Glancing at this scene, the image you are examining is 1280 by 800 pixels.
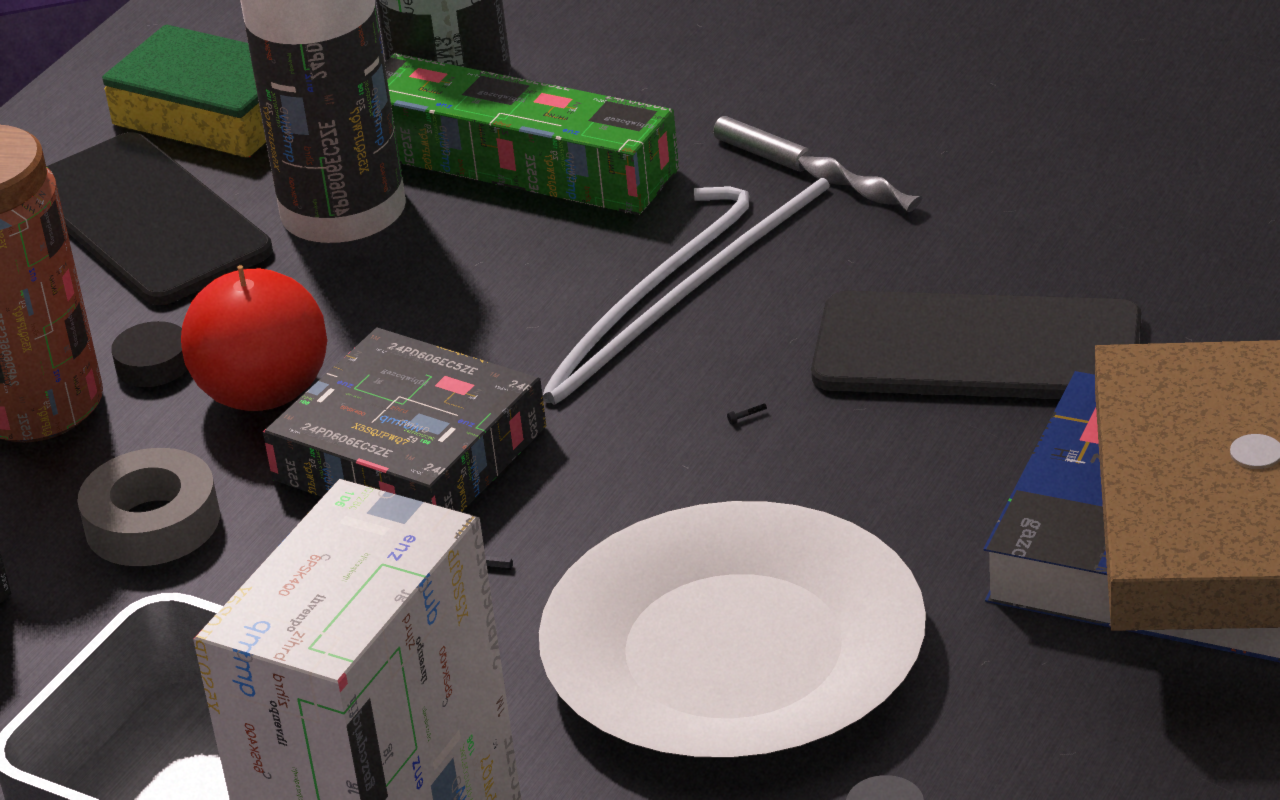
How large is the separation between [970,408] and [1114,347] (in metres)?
0.091

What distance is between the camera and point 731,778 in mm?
1297

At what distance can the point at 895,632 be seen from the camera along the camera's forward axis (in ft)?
4.392

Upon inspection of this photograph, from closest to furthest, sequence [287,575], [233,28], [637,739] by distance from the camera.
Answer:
[287,575] → [637,739] → [233,28]

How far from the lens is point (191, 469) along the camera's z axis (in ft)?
4.784

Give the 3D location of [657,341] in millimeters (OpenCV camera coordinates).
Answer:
(8, -28, 1538)

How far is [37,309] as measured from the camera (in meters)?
1.471

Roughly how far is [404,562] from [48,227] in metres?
0.382

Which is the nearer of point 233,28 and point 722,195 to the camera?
point 722,195

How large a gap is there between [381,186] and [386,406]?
19.1cm

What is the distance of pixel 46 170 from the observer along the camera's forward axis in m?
1.461

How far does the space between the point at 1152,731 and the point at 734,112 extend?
1.676ft

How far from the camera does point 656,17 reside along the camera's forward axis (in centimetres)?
177.9

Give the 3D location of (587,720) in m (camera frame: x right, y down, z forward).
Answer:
(-0.021, 0.129, 1.308)

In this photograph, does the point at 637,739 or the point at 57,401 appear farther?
the point at 57,401

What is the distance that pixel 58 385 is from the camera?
1498mm

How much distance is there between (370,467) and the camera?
1.432m
